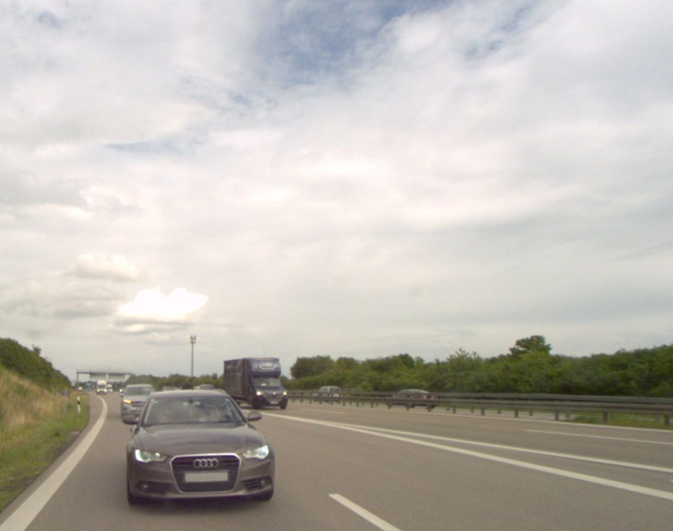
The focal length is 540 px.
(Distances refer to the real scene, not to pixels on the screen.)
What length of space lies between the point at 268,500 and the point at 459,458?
675 centimetres

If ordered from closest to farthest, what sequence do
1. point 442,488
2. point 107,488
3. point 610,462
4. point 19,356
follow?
point 107,488
point 442,488
point 610,462
point 19,356

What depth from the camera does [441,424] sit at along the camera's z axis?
69.5ft

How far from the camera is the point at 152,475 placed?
561 cm

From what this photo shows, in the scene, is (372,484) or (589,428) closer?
(372,484)

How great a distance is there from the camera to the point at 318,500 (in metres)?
7.26

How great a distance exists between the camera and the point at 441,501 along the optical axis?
7543mm

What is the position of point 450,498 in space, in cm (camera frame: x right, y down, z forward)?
(153, 321, 774)

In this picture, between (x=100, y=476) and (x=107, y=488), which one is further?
(x=100, y=476)

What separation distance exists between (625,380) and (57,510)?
44.5m

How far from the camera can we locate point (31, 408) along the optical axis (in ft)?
92.7

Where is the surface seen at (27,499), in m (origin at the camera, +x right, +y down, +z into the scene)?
(-4.43, 3.31, 6.58)

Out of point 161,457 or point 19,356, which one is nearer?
point 161,457

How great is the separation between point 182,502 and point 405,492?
12.6ft

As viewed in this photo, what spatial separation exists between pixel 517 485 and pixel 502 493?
69 centimetres

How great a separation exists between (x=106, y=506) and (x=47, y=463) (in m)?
5.11

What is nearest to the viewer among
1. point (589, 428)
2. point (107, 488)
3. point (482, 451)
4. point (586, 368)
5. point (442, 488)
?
point (107, 488)

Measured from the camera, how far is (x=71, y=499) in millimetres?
6653

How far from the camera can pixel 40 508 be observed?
6260mm

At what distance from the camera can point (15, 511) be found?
585cm

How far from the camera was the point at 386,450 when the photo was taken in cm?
1306

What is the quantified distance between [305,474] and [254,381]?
93.3 ft

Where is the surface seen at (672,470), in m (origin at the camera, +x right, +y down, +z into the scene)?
(5.49, 3.62, 10.77)
